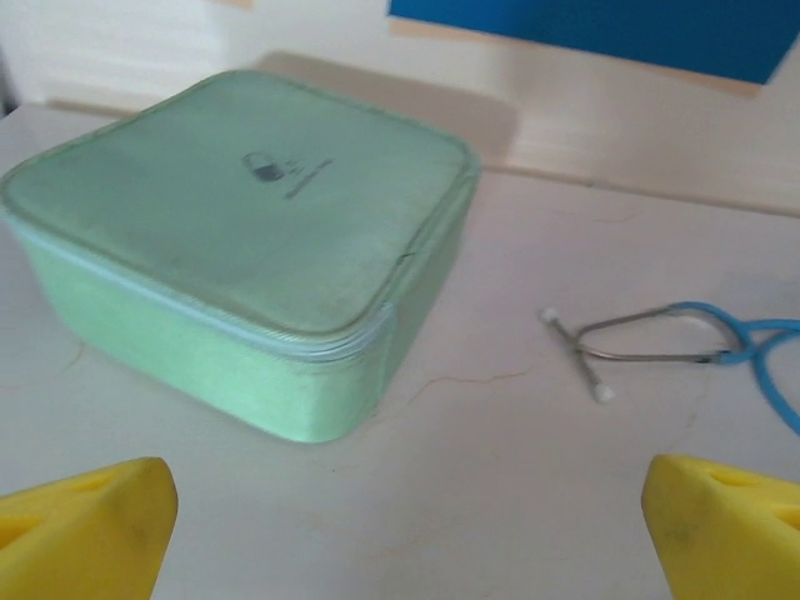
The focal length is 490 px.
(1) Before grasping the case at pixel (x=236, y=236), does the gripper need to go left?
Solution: Yes
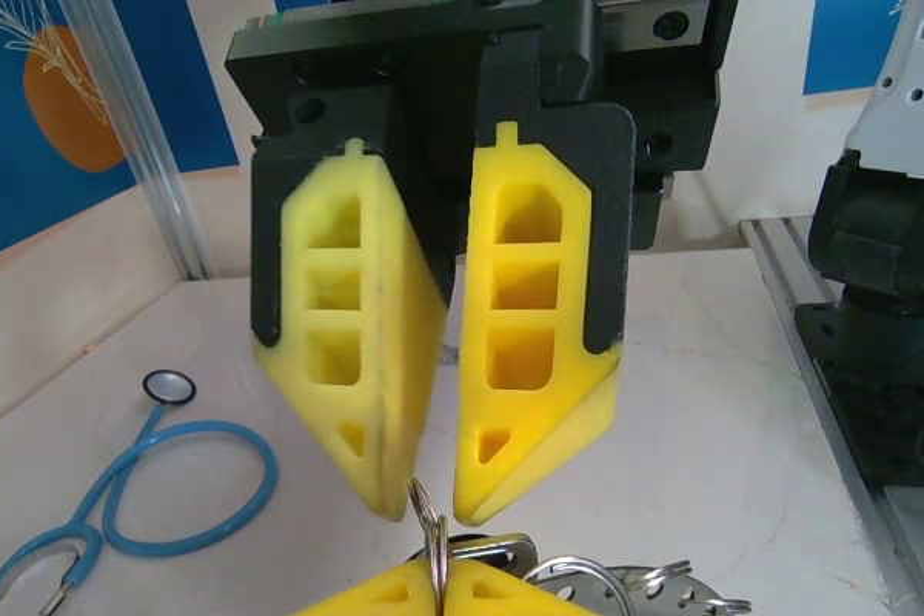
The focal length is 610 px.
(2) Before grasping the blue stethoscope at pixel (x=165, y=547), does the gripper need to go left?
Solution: Yes
